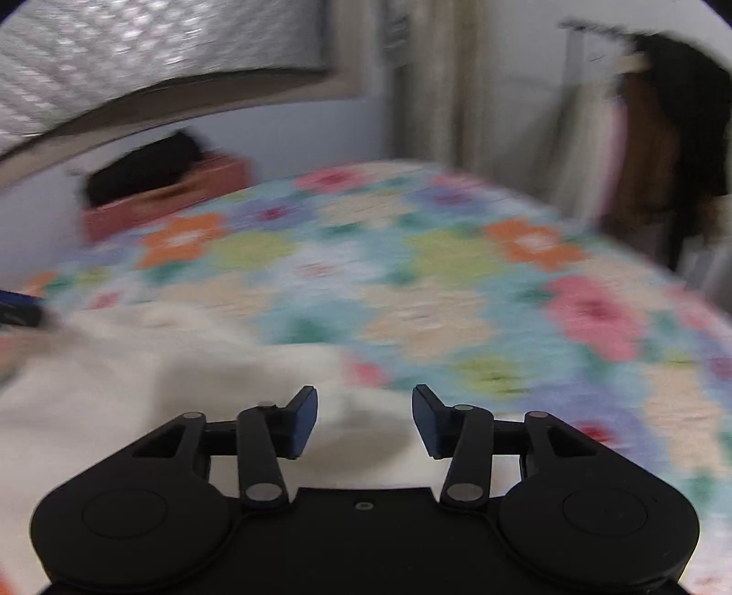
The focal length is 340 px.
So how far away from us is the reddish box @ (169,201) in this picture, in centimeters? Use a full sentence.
The reddish box @ (169,201) is at a depth of 61.5 centimeters.

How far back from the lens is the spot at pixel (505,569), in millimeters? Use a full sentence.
The estimated depth of the spot at pixel (505,569) from the camera is 38 millimeters.

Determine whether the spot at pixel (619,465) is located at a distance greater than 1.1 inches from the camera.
yep

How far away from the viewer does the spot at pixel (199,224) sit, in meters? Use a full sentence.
The spot at pixel (199,224) is at a depth of 0.526 meters.

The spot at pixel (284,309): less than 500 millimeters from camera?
yep

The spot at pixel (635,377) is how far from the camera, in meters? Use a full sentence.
In camera coordinates, the spot at pixel (635,377) has a depth of 0.274 meters.

